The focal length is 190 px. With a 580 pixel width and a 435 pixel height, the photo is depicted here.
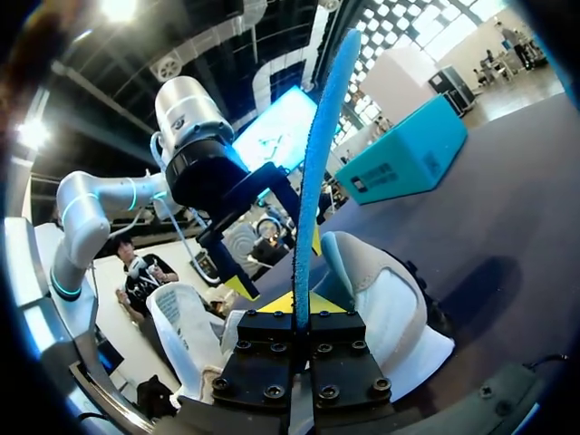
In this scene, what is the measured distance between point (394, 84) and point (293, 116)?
4698 mm

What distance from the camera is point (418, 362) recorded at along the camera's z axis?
0.280ft

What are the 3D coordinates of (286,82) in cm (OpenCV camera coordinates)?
(-53.1, -469.9, 513.9)

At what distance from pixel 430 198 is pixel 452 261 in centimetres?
18.5

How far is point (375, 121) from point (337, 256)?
24.540ft

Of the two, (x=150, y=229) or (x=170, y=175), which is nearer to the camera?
(x=170, y=175)

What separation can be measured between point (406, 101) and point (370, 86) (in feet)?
4.383

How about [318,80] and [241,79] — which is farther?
[318,80]

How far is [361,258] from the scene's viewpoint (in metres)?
0.108

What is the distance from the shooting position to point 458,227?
180 millimetres

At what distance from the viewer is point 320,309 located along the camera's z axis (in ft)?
0.296

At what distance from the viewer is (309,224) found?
2.96 inches

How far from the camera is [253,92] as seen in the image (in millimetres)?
4767

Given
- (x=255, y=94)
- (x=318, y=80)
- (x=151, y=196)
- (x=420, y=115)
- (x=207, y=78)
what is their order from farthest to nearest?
(x=318, y=80) > (x=255, y=94) > (x=207, y=78) > (x=151, y=196) > (x=420, y=115)

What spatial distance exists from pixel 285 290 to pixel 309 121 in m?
1.536

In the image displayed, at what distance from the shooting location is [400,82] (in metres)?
3.759

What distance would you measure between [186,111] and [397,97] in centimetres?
609.5

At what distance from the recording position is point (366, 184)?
51.6 cm

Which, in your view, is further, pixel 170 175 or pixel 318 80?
pixel 318 80

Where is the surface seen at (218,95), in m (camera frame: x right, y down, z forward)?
(-2.353, -3.578, 4.108)

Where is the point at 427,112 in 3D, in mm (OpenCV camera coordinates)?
(284, -251, 312)

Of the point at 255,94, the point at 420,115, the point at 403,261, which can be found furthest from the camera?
the point at 255,94

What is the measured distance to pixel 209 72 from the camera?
10.711ft
